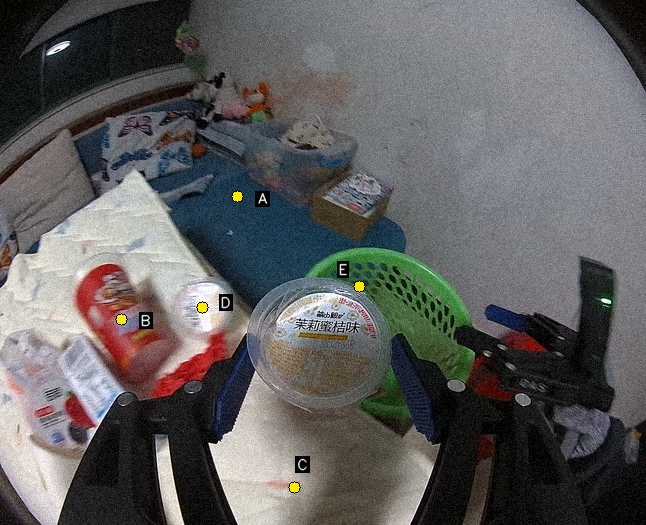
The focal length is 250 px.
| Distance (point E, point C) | 35.1cm |
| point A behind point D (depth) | 71.2cm |
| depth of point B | 16.3cm |
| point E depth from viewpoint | 45.0cm |
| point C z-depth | 15.1cm |
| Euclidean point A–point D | 82.5cm |
